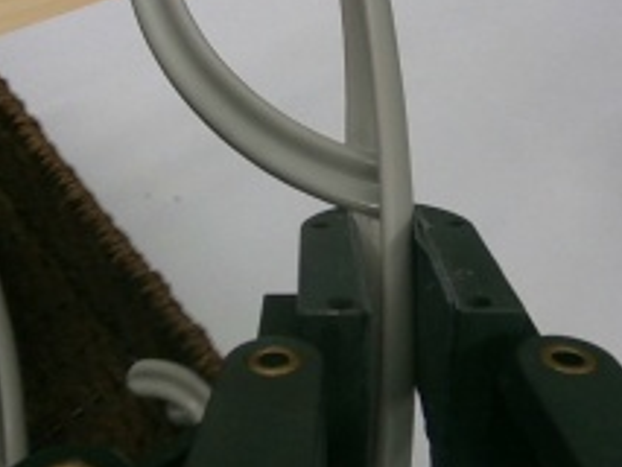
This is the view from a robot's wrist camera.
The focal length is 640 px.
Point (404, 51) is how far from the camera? 473 mm.
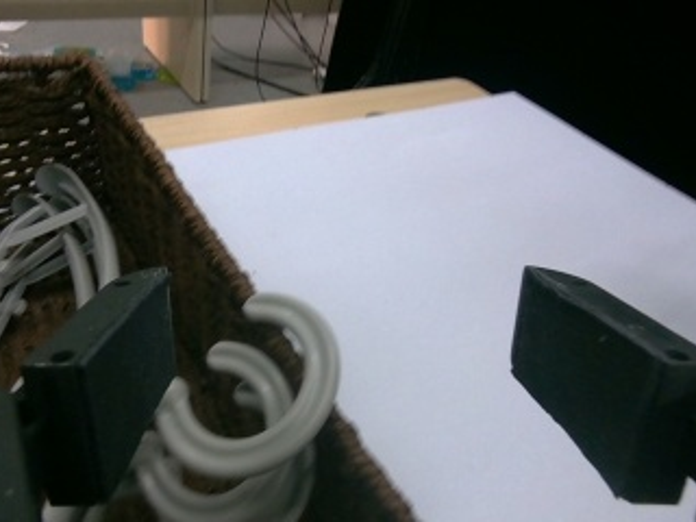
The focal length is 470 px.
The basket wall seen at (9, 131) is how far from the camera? 278 mm.
